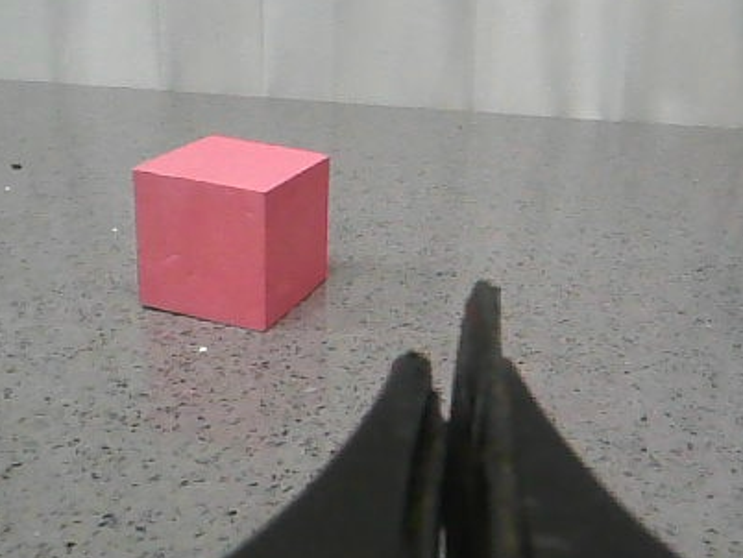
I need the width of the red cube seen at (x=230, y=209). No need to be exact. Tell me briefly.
The estimated width of the red cube seen at (x=230, y=209) is 3 inches.
